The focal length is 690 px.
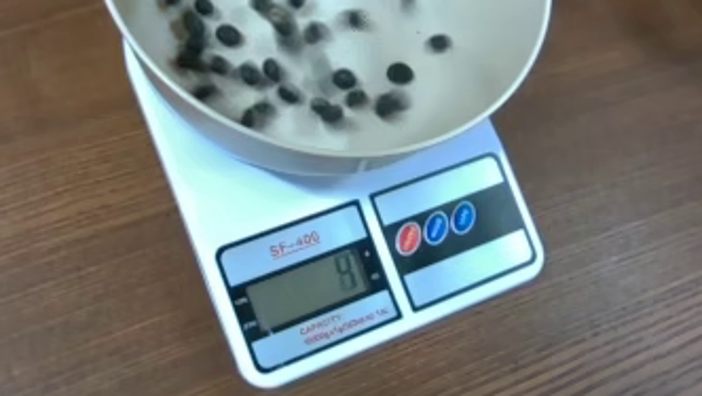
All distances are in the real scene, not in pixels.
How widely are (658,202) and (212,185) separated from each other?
23.5cm

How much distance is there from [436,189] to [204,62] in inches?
4.60

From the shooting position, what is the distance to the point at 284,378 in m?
0.280

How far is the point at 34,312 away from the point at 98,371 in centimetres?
3.7

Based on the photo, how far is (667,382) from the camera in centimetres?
33.9

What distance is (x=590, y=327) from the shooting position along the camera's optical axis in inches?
13.31

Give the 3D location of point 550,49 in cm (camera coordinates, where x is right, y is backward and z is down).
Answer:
(10.9, -38.4, -8.1)

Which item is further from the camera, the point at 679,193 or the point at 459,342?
the point at 679,193

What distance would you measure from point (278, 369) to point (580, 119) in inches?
8.33

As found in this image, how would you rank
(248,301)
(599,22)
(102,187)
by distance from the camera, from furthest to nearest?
(599,22) → (102,187) → (248,301)

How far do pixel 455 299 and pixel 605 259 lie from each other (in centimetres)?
9.4

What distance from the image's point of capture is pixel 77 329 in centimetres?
28.1

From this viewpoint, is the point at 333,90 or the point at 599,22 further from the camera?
the point at 599,22

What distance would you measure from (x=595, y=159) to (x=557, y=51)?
6.4 centimetres

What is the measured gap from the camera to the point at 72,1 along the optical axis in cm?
32.7

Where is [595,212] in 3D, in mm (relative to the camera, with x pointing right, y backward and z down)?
(125, -359, 8)

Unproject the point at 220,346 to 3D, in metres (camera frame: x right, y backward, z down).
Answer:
(-0.057, -0.293, 0.064)

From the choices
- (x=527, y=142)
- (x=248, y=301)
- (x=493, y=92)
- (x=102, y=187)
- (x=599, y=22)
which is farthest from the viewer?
(x=599, y=22)

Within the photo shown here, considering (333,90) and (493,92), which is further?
(333,90)

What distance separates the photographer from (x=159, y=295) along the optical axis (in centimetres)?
29.3

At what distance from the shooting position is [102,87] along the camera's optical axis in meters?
0.317

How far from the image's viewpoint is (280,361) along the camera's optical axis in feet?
0.920

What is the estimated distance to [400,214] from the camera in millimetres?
308
